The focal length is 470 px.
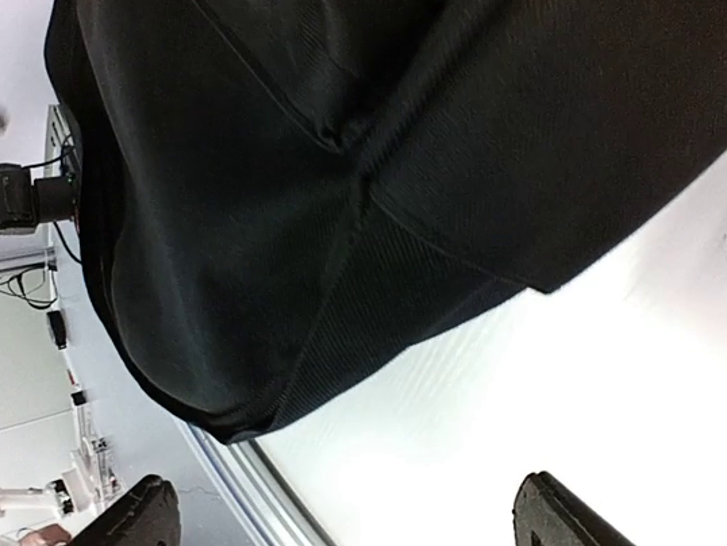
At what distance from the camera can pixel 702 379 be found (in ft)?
0.449

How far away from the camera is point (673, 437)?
146 millimetres

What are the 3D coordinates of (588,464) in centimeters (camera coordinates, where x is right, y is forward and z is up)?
(9.6, 17.2, -8.2)

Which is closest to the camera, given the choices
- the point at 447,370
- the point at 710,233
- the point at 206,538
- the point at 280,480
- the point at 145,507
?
the point at 145,507

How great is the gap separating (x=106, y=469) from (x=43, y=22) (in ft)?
2.706

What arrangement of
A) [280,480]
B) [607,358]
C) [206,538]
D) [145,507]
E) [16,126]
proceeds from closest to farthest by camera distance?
1. [145,507]
2. [607,358]
3. [280,480]
4. [206,538]
5. [16,126]

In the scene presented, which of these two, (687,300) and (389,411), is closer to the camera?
(687,300)

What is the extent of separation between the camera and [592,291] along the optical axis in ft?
0.538

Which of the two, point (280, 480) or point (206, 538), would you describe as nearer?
point (280, 480)

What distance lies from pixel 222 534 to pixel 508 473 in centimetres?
36.1

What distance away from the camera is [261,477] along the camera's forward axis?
1.119 feet

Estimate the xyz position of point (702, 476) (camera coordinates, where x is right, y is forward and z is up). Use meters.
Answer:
(0.133, 0.138, -0.080)

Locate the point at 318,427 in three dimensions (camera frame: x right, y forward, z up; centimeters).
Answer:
(-2.9, 29.3, -10.1)

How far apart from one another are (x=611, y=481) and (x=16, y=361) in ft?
5.991

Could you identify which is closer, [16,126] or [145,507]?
[145,507]

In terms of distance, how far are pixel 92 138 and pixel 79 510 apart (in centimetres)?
101.5

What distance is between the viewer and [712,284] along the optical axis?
131 millimetres

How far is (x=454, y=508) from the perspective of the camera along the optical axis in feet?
0.740

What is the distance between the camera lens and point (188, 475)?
449 mm

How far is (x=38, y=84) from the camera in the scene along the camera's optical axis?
563 mm

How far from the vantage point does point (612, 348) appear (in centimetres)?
16.1

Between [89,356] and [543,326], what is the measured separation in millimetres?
735

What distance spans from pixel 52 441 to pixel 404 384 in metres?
1.827
